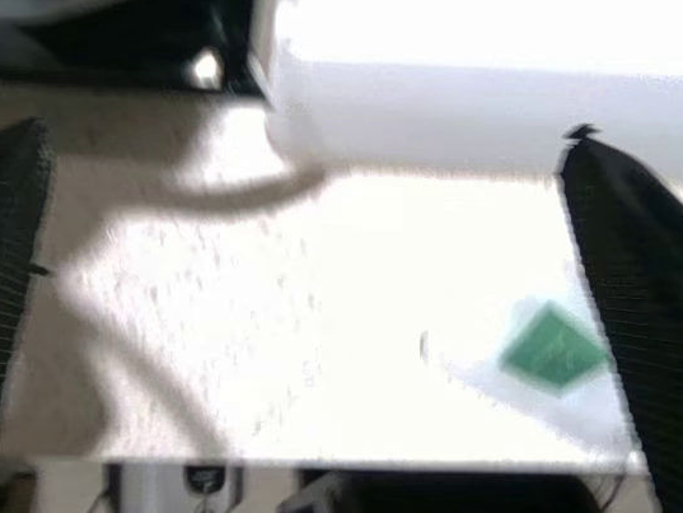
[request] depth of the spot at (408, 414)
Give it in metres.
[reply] Around 0.339 metres.
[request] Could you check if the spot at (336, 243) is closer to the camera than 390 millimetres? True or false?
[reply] True.
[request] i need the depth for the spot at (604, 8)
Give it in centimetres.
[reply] The depth is 27.7 centimetres.
